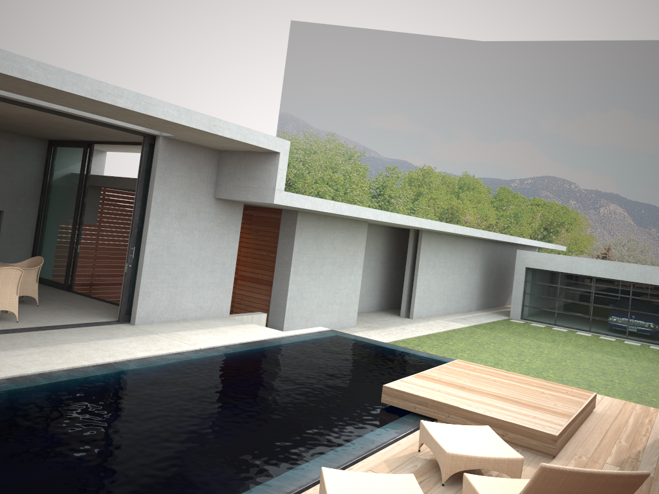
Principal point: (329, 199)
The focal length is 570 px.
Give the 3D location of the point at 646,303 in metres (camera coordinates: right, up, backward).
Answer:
(11.45, -3.78, -20.55)

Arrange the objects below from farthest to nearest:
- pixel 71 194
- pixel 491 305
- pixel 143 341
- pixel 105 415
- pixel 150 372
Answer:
pixel 491 305, pixel 71 194, pixel 143 341, pixel 150 372, pixel 105 415

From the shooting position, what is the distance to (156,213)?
982cm

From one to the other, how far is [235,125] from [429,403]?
515cm

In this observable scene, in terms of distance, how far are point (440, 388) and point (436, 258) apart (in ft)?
43.9

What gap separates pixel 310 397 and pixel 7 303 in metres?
5.02

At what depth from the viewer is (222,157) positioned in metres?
10.9

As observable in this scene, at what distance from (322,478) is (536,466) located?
2584 mm

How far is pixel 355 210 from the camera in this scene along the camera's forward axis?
490 inches

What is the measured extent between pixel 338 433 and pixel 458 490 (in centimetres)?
142

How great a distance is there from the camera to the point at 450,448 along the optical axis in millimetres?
4891

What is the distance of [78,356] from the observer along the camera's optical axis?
737 cm

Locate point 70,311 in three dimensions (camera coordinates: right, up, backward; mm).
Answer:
(-4558, -1978, -10006)

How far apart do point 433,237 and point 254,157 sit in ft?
35.4

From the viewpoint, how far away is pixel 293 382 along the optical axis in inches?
291

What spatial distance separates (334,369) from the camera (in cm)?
834

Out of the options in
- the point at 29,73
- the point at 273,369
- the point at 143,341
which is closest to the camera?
the point at 29,73

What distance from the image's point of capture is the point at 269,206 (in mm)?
12305

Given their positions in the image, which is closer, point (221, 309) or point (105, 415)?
point (105, 415)

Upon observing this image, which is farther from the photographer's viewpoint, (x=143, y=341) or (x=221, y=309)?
(x=221, y=309)

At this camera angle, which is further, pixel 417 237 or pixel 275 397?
pixel 417 237

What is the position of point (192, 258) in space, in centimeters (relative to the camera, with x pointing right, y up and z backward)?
(-255, -110, -1060)

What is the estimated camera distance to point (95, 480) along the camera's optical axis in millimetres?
4189
